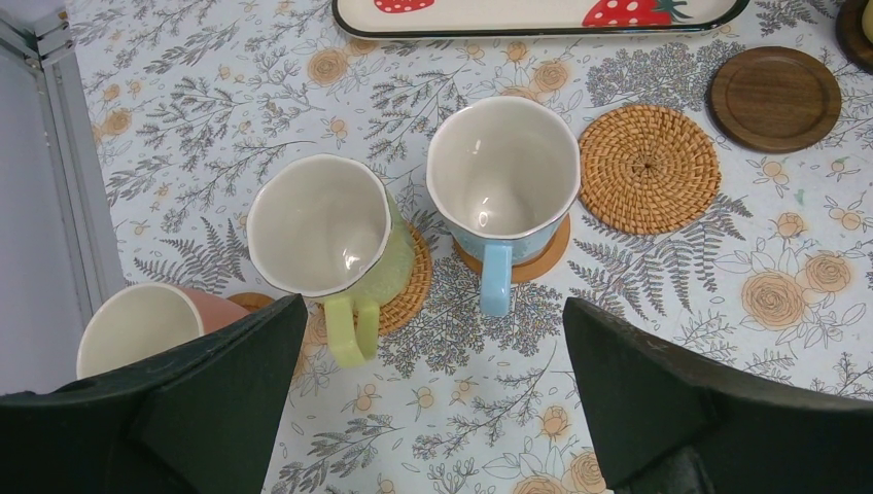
Which do the jaws come closer to, the bare dark brown coaster at column 774, row 98 or the woven coaster at column 650, row 162?
woven coaster
Depth estimate for the blue cup at column 504, row 172, please. (Unit: mm) Leave out the unit.
316
How far should the hand move laterally to line up with the blue cup at column 504, row 172 (mm)? Leave out the unit. Positive means right.
+49
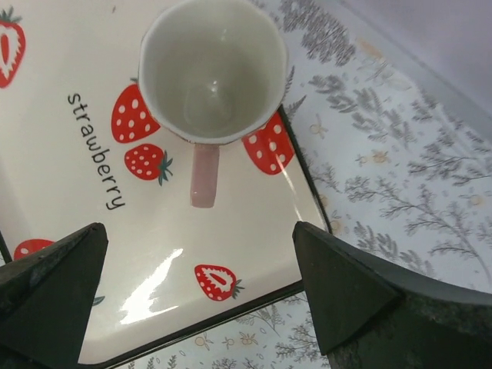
Which do the jaws come closer to, the pink cup at column 213, row 58 or the strawberry tray at column 29, row 61?
pink cup
